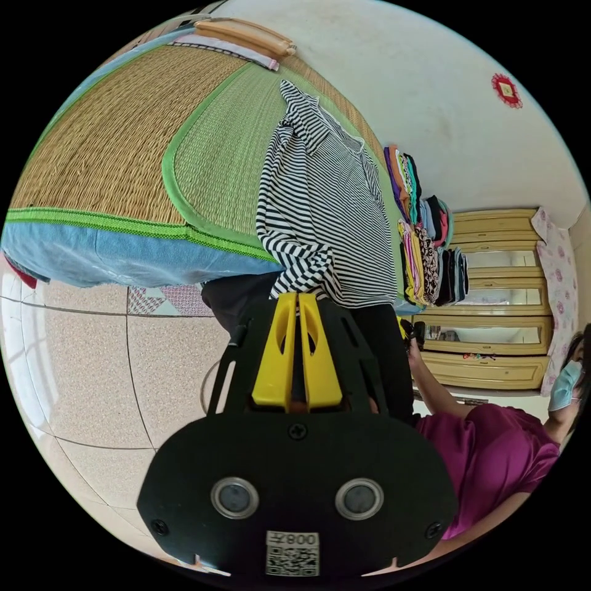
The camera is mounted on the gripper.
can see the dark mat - no
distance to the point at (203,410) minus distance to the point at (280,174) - 0.560 meters
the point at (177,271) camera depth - 0.280 meters
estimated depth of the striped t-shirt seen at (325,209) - 0.453 meters
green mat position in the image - (215,167)
